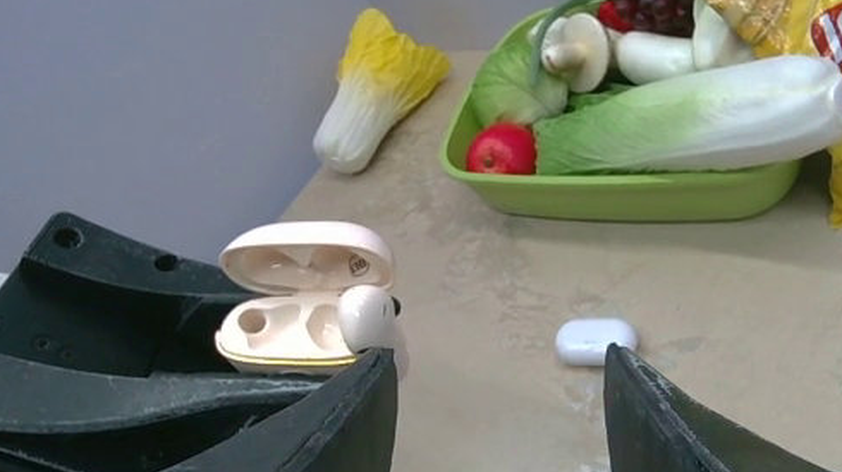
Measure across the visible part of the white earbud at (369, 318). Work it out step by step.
True size ≈ 1.5 cm
Edges: (337, 318), (394, 318)
Size in pixels = 394 − 337 = 57 px
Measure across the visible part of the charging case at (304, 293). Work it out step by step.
True size ≈ 4.2 cm
Edges: (302, 373), (307, 222)
Size in pixels = √((307 − 302)² + (373 − 222)²) = 151 px
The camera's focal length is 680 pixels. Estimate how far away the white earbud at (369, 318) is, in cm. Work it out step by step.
Depth = focal length × true size ÷ size in pixels = 680 × 1.5 ÷ 57 = 17.9 cm
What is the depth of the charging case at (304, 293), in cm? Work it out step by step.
Depth = focal length × true size ÷ size in pixels = 680 × 4.2 ÷ 151 = 18.9 cm
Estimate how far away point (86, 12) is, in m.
0.684
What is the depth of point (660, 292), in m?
0.569
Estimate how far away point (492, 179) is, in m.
0.628
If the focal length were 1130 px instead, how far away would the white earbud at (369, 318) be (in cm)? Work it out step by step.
Depth = focal length × true size ÷ size in pixels = 1130 × 1.5 ÷ 57 = 29.7 cm
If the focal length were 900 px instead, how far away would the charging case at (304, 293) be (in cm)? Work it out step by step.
Depth = focal length × true size ÷ size in pixels = 900 × 4.2 ÷ 151 = 25.0 cm
